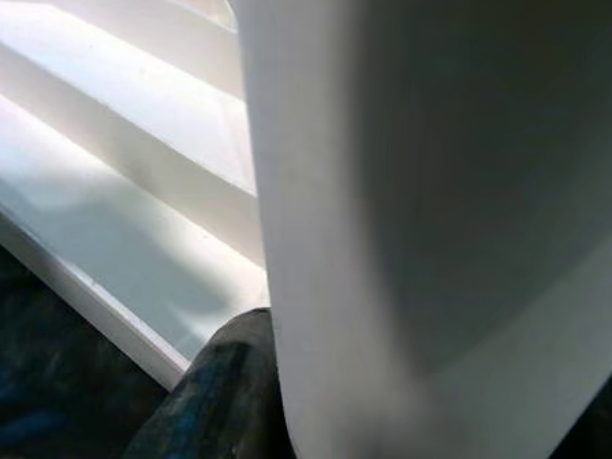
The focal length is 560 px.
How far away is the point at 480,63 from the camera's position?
3.9 cm

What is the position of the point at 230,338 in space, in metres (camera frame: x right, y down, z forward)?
(-0.010, 0.015, 0.074)

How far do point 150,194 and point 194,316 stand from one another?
0.218 ft

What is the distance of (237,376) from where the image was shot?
0.220 feet

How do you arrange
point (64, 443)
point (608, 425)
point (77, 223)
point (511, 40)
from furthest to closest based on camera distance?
point (77, 223)
point (64, 443)
point (608, 425)
point (511, 40)

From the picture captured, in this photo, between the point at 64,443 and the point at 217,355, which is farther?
the point at 64,443

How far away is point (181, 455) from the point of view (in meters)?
0.058

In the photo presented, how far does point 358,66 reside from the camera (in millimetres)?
42

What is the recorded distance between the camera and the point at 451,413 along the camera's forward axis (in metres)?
0.052

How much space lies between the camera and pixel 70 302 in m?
0.168

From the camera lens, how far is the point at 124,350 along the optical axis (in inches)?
6.16

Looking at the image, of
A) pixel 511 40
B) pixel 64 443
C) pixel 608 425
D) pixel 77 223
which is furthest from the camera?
pixel 77 223

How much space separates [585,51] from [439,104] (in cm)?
1.1

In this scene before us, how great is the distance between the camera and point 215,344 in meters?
0.075

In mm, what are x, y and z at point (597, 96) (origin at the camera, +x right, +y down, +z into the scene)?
(21, -10, 39)

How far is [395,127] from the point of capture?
4.4 cm

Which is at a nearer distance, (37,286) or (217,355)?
(217,355)

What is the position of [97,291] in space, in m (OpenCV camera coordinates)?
(-0.059, 0.018, 0.161)

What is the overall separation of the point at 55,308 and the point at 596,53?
164 millimetres

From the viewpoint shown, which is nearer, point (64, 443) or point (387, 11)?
point (387, 11)

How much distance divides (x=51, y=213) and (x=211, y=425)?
0.490ft
